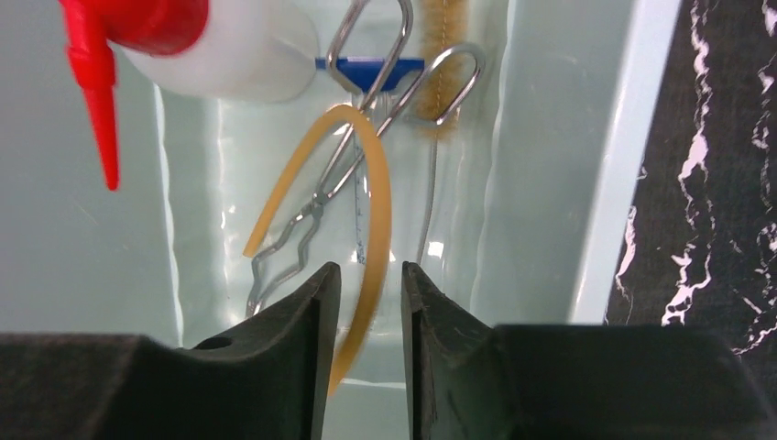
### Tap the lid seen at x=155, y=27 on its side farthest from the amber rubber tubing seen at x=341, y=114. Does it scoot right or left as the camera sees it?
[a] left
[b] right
b

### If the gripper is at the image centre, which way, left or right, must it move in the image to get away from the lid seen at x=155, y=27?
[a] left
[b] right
b

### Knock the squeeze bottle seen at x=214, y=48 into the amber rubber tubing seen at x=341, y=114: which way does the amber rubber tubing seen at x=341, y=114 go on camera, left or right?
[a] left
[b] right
b

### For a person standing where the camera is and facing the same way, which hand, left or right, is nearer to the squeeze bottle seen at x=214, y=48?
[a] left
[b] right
a

